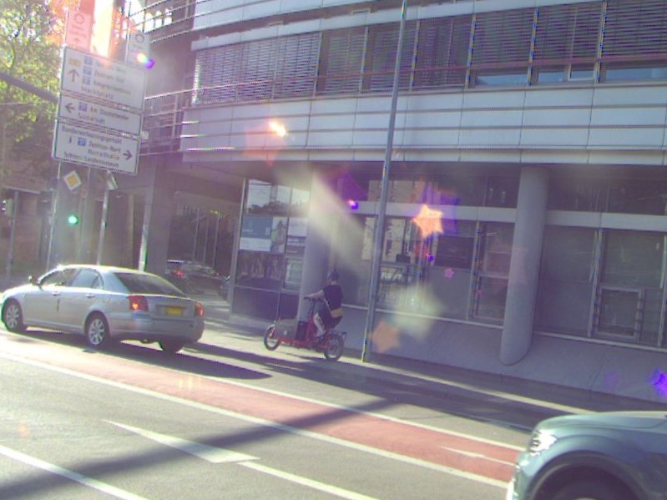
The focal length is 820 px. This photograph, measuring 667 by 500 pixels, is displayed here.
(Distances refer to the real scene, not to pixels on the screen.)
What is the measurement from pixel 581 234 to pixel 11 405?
447 inches

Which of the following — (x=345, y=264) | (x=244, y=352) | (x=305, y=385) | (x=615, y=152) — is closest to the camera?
(x=305, y=385)

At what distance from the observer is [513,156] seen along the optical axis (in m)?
16.3

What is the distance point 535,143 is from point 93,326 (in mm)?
8815

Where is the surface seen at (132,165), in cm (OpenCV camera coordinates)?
(-540, -219, 2493)

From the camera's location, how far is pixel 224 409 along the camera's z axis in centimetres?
1050

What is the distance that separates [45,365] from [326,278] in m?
8.78

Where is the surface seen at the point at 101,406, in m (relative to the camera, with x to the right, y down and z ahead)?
(-2.49, 1.67, 9.71)

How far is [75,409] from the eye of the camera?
9.40 metres

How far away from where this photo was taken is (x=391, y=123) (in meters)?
18.1

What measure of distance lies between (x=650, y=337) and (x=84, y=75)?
16520mm

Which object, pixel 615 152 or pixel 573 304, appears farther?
pixel 573 304

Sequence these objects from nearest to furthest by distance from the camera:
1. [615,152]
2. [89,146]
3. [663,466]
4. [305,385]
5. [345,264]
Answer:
[663,466], [305,385], [615,152], [345,264], [89,146]

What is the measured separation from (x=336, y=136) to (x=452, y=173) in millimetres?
2852

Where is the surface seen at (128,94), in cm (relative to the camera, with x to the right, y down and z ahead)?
(-544, -405, 2483)

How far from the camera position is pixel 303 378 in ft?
49.4

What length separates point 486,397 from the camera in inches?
552

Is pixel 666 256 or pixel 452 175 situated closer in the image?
pixel 666 256

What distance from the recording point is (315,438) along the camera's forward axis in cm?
904

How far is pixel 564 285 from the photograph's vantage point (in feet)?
54.6

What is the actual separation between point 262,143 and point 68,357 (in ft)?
29.0

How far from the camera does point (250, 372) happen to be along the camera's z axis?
590 inches

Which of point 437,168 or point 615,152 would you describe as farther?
point 437,168
